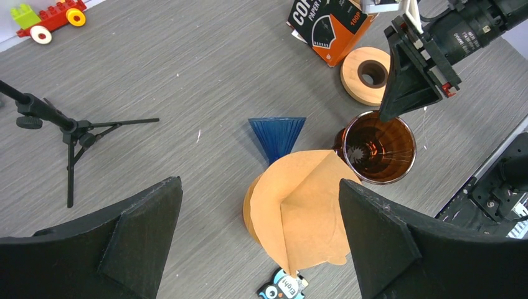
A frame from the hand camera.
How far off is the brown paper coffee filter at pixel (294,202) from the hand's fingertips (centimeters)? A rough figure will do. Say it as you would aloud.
seventeen centimetres
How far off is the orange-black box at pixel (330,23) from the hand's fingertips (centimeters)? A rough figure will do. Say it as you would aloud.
forty-one centimetres
